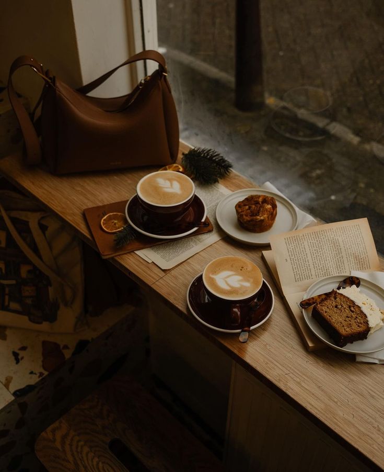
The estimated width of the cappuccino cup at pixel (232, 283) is 0.11 metres.
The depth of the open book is 1.37 metres.
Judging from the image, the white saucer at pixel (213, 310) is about 0.15 metres long.
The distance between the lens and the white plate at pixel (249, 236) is 1.43 metres.
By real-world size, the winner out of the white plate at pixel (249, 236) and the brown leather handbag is the brown leather handbag.
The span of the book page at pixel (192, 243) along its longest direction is 0.19 metres.
